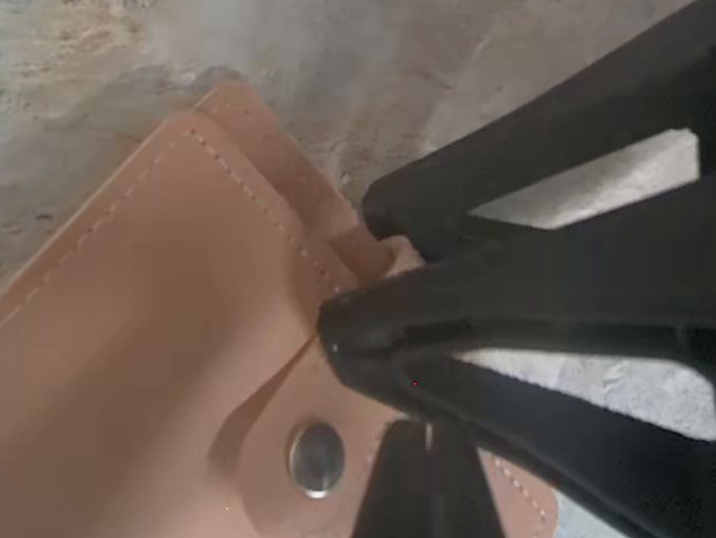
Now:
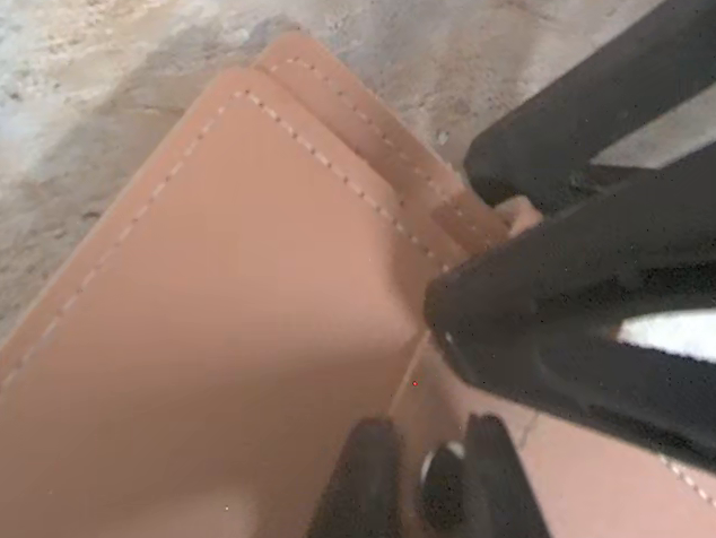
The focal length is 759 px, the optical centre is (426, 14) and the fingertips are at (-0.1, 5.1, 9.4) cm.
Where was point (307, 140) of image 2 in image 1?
[238, 175]
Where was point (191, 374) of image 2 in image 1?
[114, 352]
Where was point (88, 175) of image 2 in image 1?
[45, 184]
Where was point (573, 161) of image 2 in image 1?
[451, 211]
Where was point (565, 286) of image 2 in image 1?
[428, 320]
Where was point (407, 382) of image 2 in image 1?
[294, 377]
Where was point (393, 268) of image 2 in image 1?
[294, 284]
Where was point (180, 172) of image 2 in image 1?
[132, 193]
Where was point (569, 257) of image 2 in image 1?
[434, 299]
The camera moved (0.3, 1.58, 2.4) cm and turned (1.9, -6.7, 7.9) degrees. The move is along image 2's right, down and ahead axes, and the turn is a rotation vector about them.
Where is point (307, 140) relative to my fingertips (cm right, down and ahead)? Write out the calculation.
Same point in image 1: (238, 175)
Lens distortion: small
With the camera's turn undone = (238, 175) rotated by (-1.9, 6.7, -7.9) degrees = (354, 216)
Disparity in y = 216 − 140 = 76 px
Pixels from centre = 216 − 14 = 202 px
Depth = (focal length × move down − pixels from centre × move ahead) ÷ disparity = (759 × 1.58 − 202 × 2.4) ÷ 76 = (1199.22 − 484.8) ÷ 76 = 714.42 ÷ 76 = 9.4 cm
Right of the camera = (x − centre x) × depth ÷ focal length = (307 − 426) × 9.4 ÷ 759 = -1.5 cm
Down from the camera = (y − centre y) × depth ÷ focal length = (140 − 14) × 9.4 ÷ 759 = 1.6 cm
Offset = (right, down, depth) − fingertips = (-1.5, 1.6, 9.4) − (-0.1, 5.1, 9.4) = (-1.4, -3.5, 0.0) cm
Between the fingers? no
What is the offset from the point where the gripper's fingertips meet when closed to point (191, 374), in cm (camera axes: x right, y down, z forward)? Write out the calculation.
Same point in image 1: (114, 352)
Lens distortion: small
With the camera's turn undone = (114, 352) rotated by (-1.9, 6.7, -7.9) degrees = (258, 403)
Disparity in x = 258 − 191 = 67 px
Pixels from centre = 258 − 426 = -168 px
Depth = (focal length × move right − pixels from centre × move ahead) ÷ disparity = (759 × 0.3 − (-168) × 2.4) ÷ 67 = (227.7 − (-403.2)) ÷ 67 = 630.9 ÷ 67 = 9.4 cm
Right of the camera ≈ -2.9 cm
Down from the camera ≈ 4.2 cm
Offset = (right, down, depth) − fingertips = (-2.9, 4.2, 9.4) − (-0.1, 5.1, 9.4) = (-2.8, -0.9, 0.0) cm
Between the fingers? maybe
